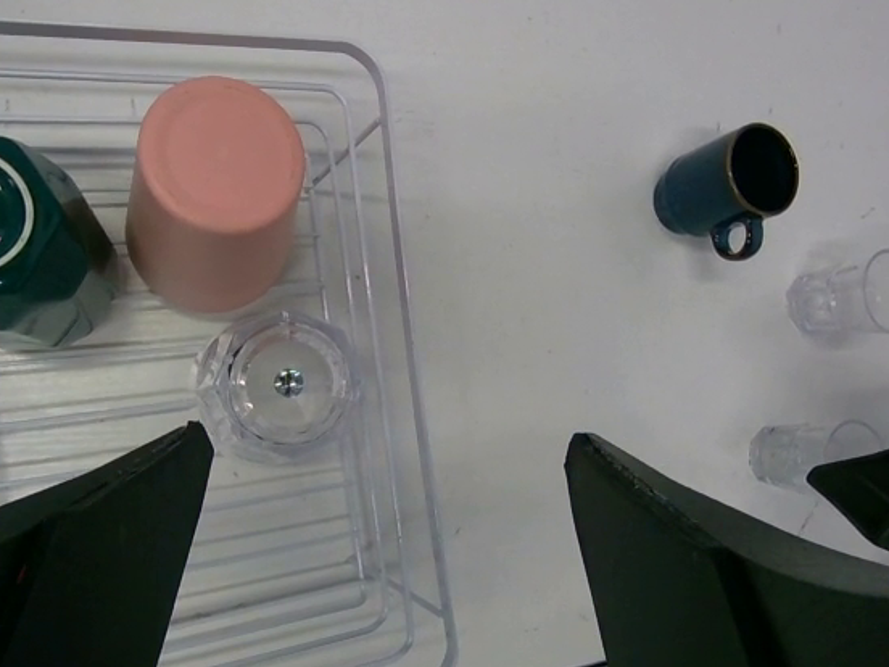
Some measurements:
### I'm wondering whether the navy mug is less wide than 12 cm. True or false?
true

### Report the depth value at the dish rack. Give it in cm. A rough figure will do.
39 cm

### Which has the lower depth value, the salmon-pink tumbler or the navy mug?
the salmon-pink tumbler

